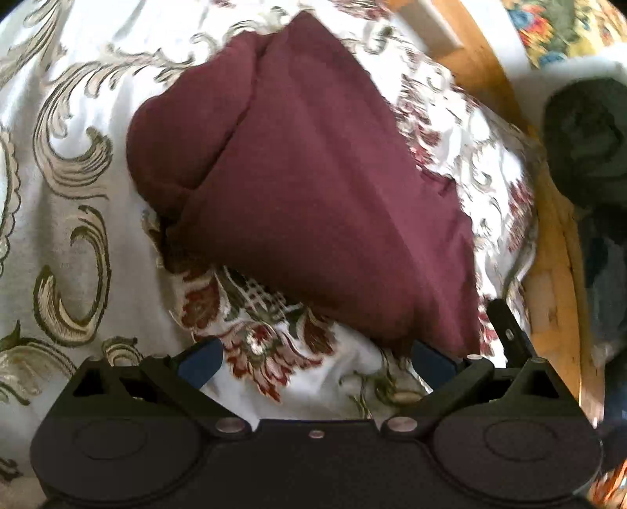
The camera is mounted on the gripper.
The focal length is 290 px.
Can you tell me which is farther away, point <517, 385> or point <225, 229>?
From the camera's viewpoint, the farther of point <517, 385> and point <225, 229> is point <225, 229>.
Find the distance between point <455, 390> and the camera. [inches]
Point <455, 390> sits 2.8 in from the camera.
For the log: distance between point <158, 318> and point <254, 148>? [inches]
The straight-line distance between point <158, 318> and point <254, 148> is 4.2 in.
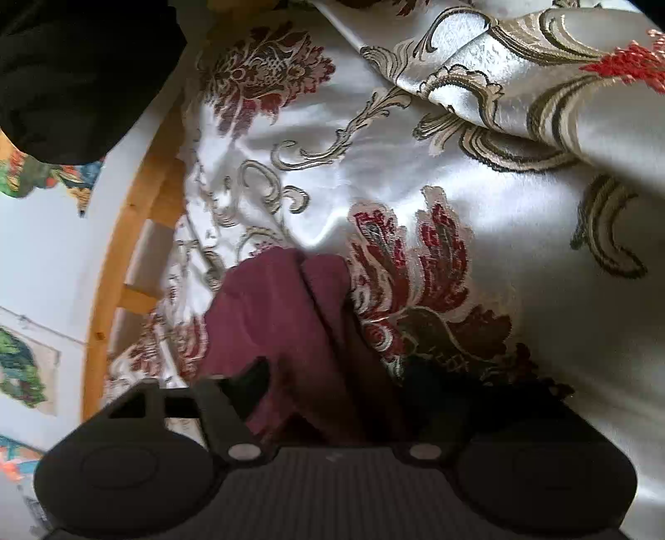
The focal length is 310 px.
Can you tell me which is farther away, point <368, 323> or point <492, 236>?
From the camera's viewpoint, the farther of point <368, 323> and point <492, 236> is point <368, 323>.
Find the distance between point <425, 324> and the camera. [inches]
Point <425, 324> sits 5.0 in from the camera.
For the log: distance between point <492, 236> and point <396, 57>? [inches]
The straight-line distance between point <492, 236> and point <396, 57> is 5.5 in.
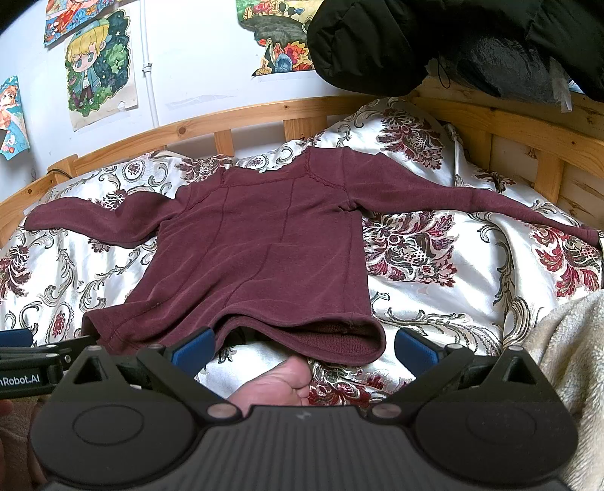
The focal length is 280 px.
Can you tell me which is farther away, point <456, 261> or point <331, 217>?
From the camera's viewpoint, the farther of point <456, 261> and point <331, 217> is point <331, 217>.
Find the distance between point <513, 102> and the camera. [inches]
Point <513, 102> sits 13.1 in from the camera.
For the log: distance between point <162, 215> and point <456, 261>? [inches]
The straight-line distance between point <162, 215> and point <456, 261> is 21.3 in.
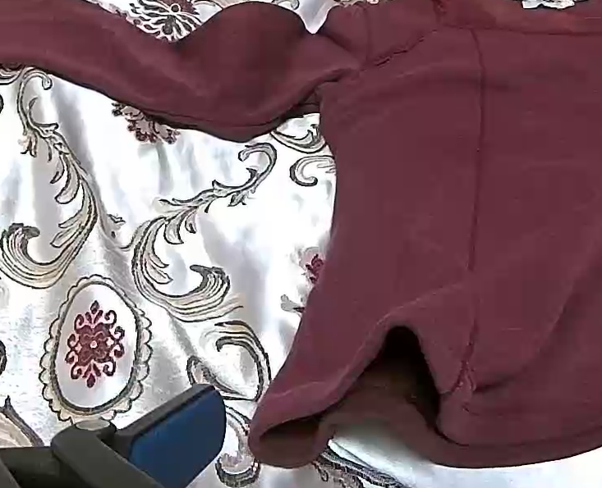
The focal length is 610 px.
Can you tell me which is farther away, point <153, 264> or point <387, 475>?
From the camera's viewpoint, the farther of point <153, 264> and point <387, 475> is point <153, 264>.
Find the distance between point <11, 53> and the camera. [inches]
Point <11, 53> sits 16.3 in from the camera.
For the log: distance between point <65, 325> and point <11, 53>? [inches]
The straight-line distance between point <65, 325> and point <11, 53> is 9.4 in.
